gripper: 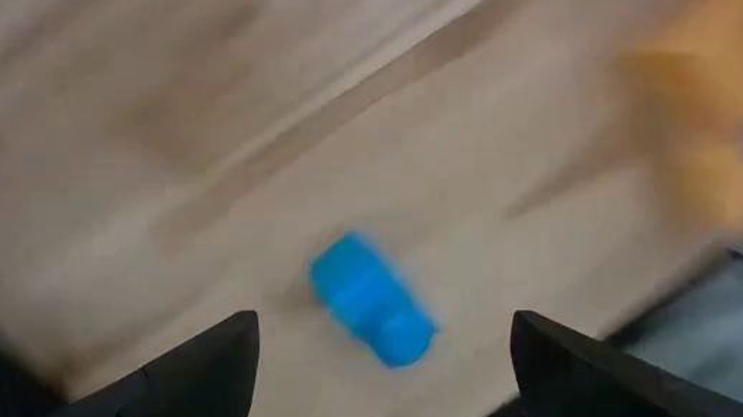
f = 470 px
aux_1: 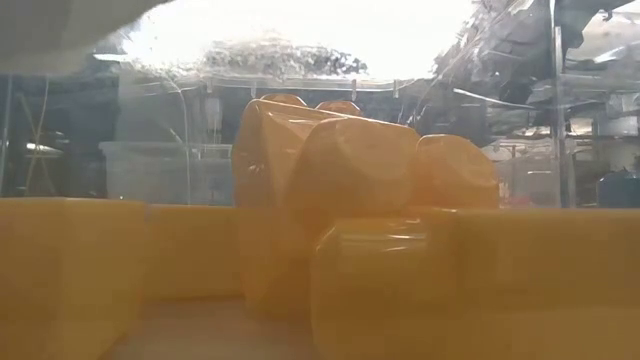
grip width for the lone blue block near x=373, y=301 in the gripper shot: 33 mm
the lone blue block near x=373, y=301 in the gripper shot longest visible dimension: 70 mm
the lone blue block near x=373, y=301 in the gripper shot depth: 210 mm
